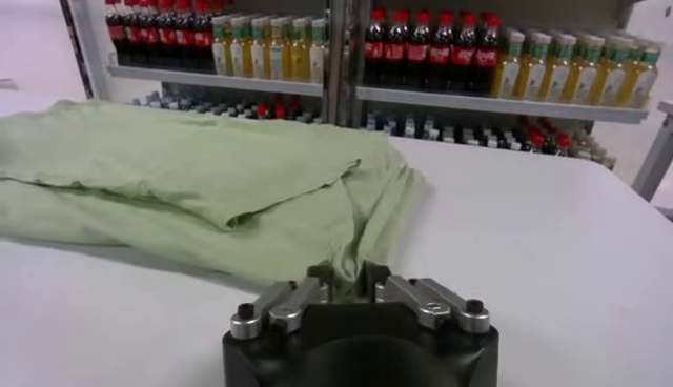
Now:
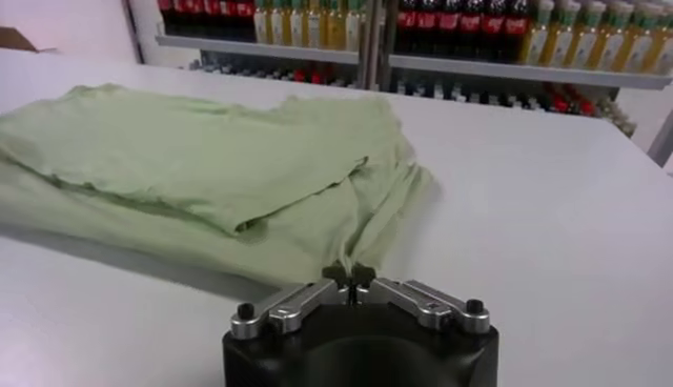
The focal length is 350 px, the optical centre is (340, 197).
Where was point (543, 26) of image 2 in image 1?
[514, 59]
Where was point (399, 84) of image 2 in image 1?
[368, 117]
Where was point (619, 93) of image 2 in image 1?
[595, 126]
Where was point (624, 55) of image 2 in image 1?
[598, 88]
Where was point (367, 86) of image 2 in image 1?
[335, 119]
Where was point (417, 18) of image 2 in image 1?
[385, 49]
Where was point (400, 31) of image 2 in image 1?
[368, 62]
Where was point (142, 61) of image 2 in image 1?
[91, 94]
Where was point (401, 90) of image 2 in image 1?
[371, 124]
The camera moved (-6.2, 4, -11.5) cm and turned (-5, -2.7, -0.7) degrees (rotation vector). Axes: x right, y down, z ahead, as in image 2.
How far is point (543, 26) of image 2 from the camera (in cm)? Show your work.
Match in image 1: (514, 59)
Lens distortion: small
Corrected for the turn = (514, 59) rotated by (5, 2.7, 0.7) degrees = (545, 21)
Disparity in y = 21 - 26 = -5 px, too small to triangulate
Depth ≈ 109.7 cm
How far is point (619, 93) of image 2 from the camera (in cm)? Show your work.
Match in image 1: (595, 126)
Lens distortion: small
Corrected for the turn = (595, 126) rotated by (5, 2.7, 0.7) degrees = (628, 94)
Disparity in x = 628 - 619 = 9 px, too small to triangulate
Depth ≈ 144.3 cm
